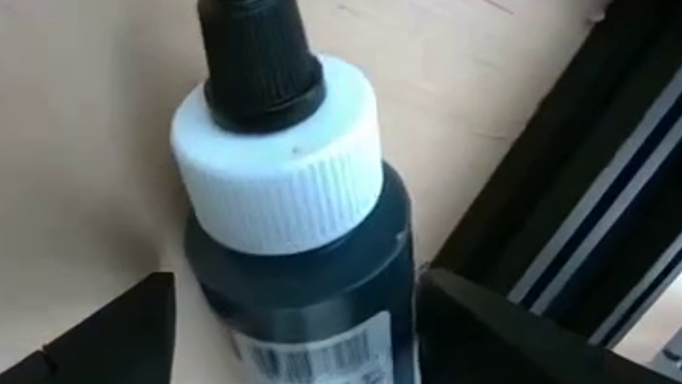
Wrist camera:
The surface at (207, 120) lies at a distance from the small dark bottle at pixel (304, 308) of about 1.1in.
Relative to the camera, the small dark bottle at pixel (304, 308) sits at a depth of 3.1in.
The Euclidean distance from the surface at (43, 36) to the surface at (237, 371) measures 3.5in.
As for the surface at (254, 217) and the surface at (237, 371), the farther away is the surface at (237, 371).
As the crow flies, the surface at (254, 217) to the surface at (164, 205) is 1.3in.
The camera sees the surface at (373, 187) at a depth of 3.2in.
The real-world distance between the surface at (373, 187) and the surface at (259, 66) is approximately 0.9in.
The surface at (164, 205) sits 4.0in from the camera.
